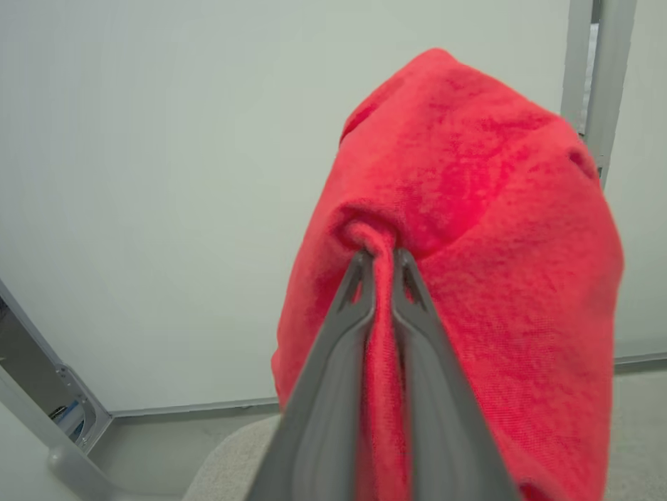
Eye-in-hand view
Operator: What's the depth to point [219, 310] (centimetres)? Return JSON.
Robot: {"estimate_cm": 67.1}
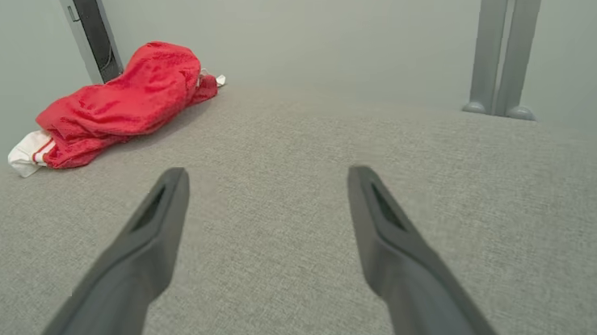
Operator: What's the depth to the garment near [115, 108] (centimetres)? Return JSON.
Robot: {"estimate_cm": 44.1}
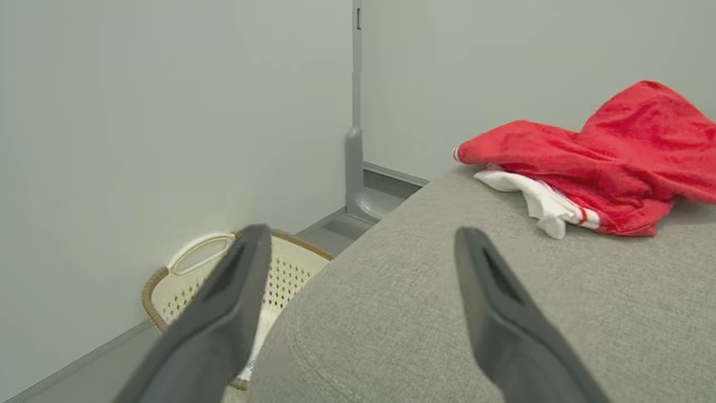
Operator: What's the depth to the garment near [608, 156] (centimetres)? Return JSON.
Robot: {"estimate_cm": 39.7}
